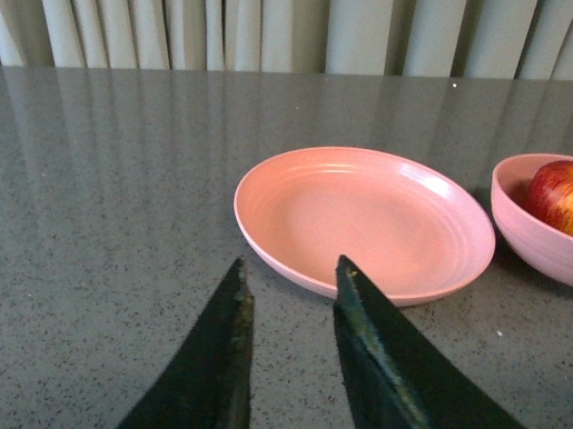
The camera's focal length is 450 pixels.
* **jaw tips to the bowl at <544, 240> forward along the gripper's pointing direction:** 143 mm
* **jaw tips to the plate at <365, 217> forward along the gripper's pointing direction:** 227 mm
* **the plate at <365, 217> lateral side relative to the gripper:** Right
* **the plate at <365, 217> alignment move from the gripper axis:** Right: 94 mm, then down: 154 mm
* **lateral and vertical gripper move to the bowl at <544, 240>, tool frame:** Right: 184 mm, then down: 111 mm
